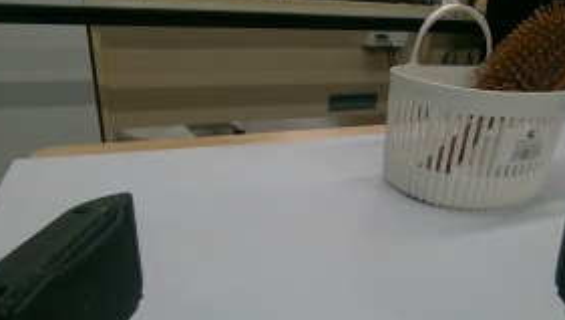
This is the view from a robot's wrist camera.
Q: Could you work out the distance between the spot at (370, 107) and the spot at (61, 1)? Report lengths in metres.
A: Close to 1.113 m.
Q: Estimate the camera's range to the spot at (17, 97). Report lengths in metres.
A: 1.308 m.
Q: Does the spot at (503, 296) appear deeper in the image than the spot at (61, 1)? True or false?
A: False
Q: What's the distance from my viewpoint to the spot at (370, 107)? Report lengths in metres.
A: Somewhere near 1.753 m.
